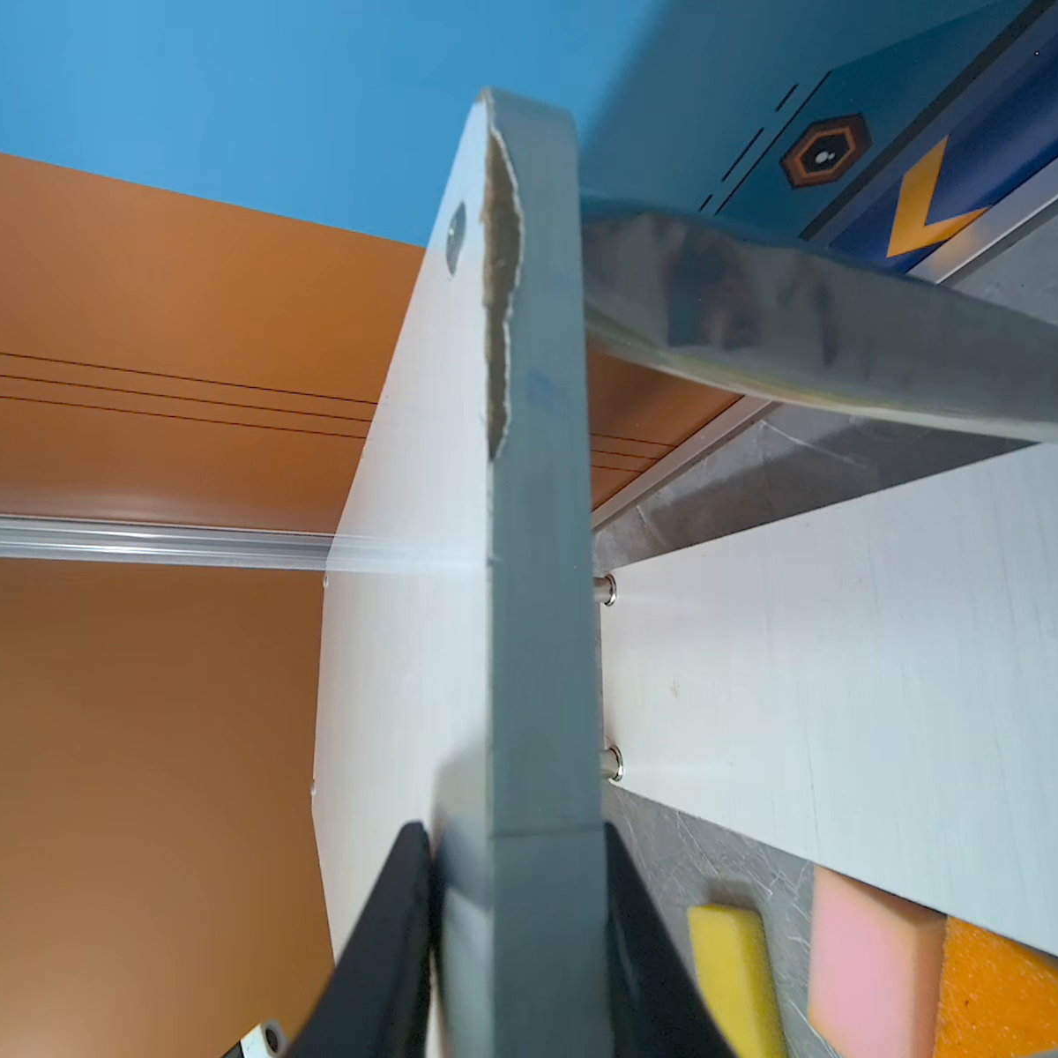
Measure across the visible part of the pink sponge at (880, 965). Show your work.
Real span ≈ 8.1 cm
Edges: (810, 961), (940, 970)
Apparent span = √((940 − 810)² + (970 − 961)²) = 130 px
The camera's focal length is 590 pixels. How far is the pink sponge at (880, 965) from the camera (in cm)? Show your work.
Distance = focal length × real span / apparent span = 590 × 8.1 / 130 = 36.8 cm
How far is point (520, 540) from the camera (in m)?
0.07
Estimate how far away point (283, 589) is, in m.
0.90
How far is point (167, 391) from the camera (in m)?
0.54
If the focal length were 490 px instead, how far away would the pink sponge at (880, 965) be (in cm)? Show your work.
Distance = focal length × real span / apparent span = 490 × 8.1 / 130 = 30.5 cm
